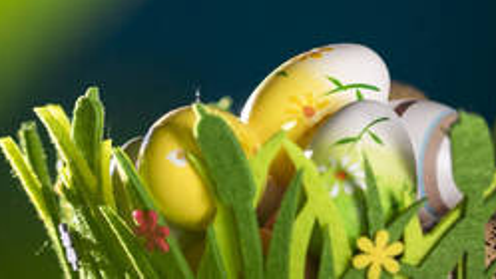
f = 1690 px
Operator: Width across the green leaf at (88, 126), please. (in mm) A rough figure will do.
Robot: 11
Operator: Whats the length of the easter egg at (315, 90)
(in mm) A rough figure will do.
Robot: 55
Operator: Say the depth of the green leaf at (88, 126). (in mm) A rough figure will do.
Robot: 597
